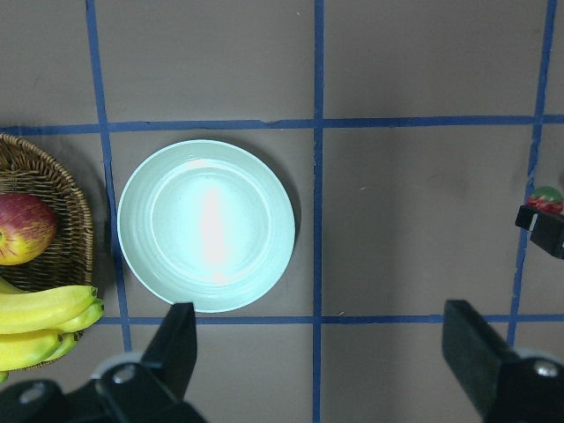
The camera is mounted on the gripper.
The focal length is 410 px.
Input: How far is the spot at pixel column 467, row 118 from me, looking through this camera? Tell me briefly.
Output: Estimated at 44.9 centimetres.
Input: How much distance separates the camera from the spot at pixel column 48, row 24? Tell me briefly.
Output: Approximately 43.5 centimetres.
Input: Looking at this photo, what's the depth of the spot at pixel column 68, row 204? Tell me briefly.
Output: About 46.5 centimetres.
Input: Depth reading at the spot at pixel column 235, row 167? Tell me briefly.
Output: The spot at pixel column 235, row 167 sits about 45.2 centimetres away.
Input: Depth of the spot at pixel column 544, row 366 from the viewer? Tell me briefly.
Output: Estimated at 10.0 centimetres.
